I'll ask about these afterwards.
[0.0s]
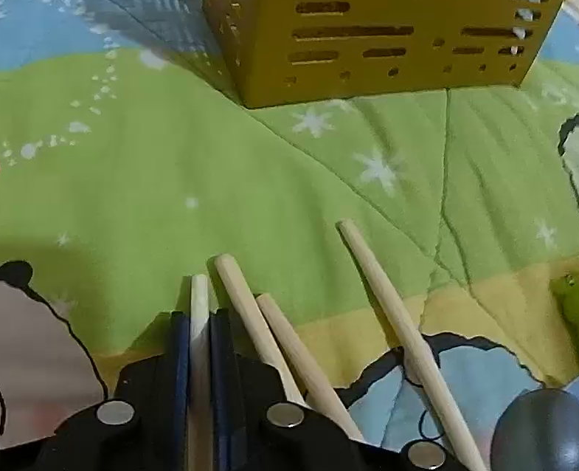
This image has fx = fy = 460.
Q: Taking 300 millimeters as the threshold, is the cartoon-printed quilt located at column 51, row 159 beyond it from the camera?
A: Nope
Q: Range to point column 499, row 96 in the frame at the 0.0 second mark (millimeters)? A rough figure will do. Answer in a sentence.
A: The distance between the camera and point column 499, row 96 in the frame at the 0.0 second mark comes out to 194 millimeters.
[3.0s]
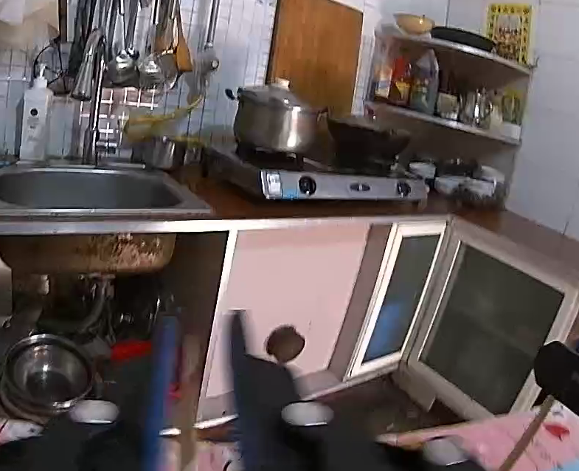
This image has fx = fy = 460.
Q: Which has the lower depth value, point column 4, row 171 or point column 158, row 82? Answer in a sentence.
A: Checking point column 4, row 171 against point column 158, row 82, the one with less depth is point column 4, row 171.
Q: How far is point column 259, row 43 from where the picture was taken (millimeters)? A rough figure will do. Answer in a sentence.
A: In this image, the depth of point column 259, row 43 is roughly 1523 millimeters.
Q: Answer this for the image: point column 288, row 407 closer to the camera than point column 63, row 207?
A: Yep
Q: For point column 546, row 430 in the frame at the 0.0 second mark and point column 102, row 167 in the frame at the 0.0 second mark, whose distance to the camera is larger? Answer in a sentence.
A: As for point column 546, row 430 in the frame at the 0.0 second mark and point column 102, row 167 in the frame at the 0.0 second mark, the farther away is point column 102, row 167 in the frame at the 0.0 second mark.
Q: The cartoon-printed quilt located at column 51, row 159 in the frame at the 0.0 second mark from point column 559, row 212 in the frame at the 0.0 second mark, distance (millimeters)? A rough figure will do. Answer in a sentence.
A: A string stretched from the cartoon-printed quilt located at column 51, row 159 in the frame at the 0.0 second mark to point column 559, row 212 in the frame at the 0.0 second mark would measure 192 millimeters.
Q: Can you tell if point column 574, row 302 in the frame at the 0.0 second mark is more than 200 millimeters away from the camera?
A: Nope
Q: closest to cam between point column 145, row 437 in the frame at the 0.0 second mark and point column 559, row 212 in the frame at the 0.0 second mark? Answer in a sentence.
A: Of point column 145, row 437 in the frame at the 0.0 second mark and point column 559, row 212 in the frame at the 0.0 second mark, the camera is closer to point column 145, row 437 in the frame at the 0.0 second mark.
